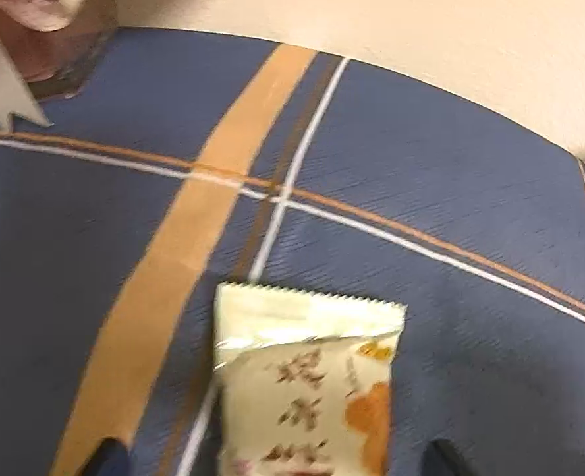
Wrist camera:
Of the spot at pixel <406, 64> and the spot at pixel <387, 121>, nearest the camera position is the spot at pixel <387, 121>.
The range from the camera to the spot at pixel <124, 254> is 6.0 in.
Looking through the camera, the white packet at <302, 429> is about 4.2 in away.
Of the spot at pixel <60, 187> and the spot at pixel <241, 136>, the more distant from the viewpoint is the spot at pixel <241, 136>.
